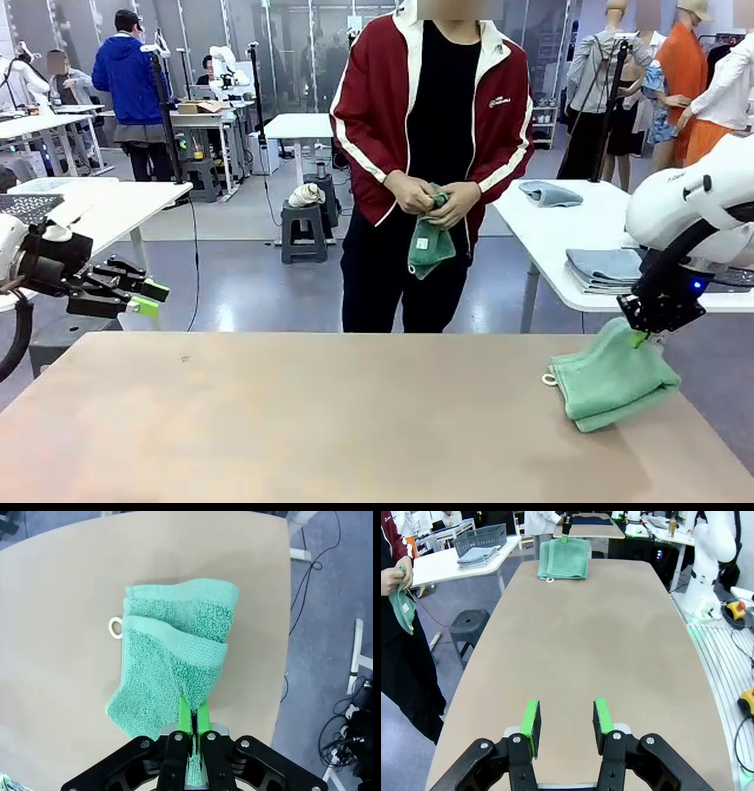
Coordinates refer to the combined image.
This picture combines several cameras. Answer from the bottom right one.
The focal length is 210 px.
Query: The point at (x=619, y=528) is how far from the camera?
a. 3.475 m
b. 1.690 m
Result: b
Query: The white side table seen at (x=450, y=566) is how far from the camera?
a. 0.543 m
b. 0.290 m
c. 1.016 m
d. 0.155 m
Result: c
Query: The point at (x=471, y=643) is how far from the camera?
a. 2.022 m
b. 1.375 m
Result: b
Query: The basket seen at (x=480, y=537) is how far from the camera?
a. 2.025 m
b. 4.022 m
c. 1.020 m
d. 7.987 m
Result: c
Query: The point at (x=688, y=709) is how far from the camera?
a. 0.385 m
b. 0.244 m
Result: a
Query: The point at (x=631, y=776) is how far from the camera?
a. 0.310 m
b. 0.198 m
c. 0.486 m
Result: a
